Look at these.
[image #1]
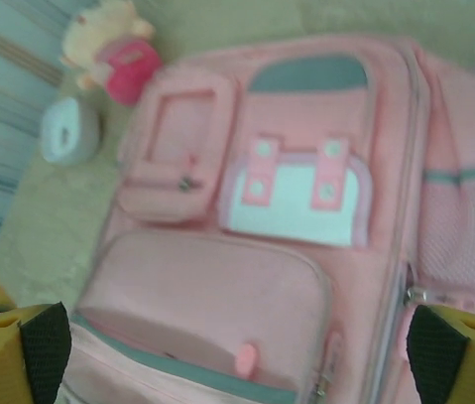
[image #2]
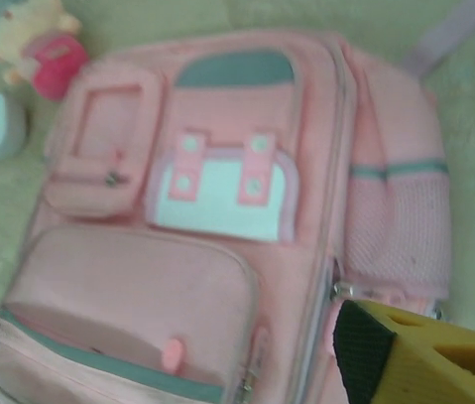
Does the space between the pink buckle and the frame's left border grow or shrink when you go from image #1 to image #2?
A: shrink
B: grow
A
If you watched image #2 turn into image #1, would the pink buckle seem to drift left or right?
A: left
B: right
B
